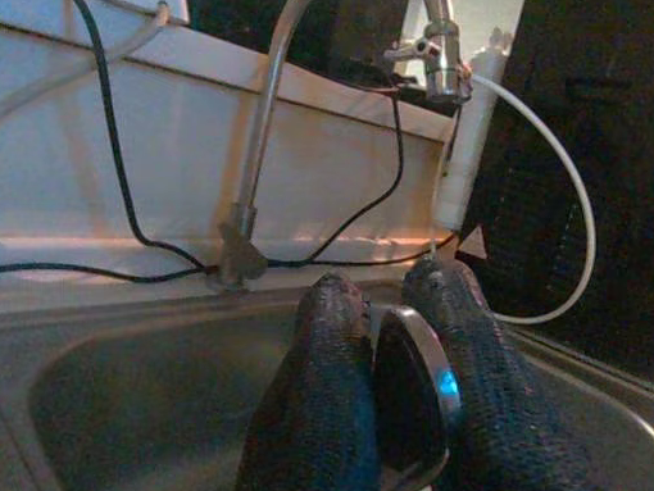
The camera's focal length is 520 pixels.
What's the depth to the spot at (412, 281) in inches?
3.8
How far is the spot at (637, 324) from me, looking through this camera in inches?
22.0
Checking: how far is the spot at (549, 457) from my camera right now in inches?
2.2
For my depth test, please say which of the spot at (557, 278) and the spot at (441, 45) is the farther object.
spot at (557, 278)
In terms of distance from the camera, by what margin does the spot at (240, 182) exceed the spot at (362, 426) in inches?
19.7
If you measured straight from the spot at (412, 281) to the spot at (362, 426) with a ruler, what would you get in inches?
1.5
I'd like to know the distance between the spot at (441, 45) and the spot at (637, 324). Answer in inches.
15.4
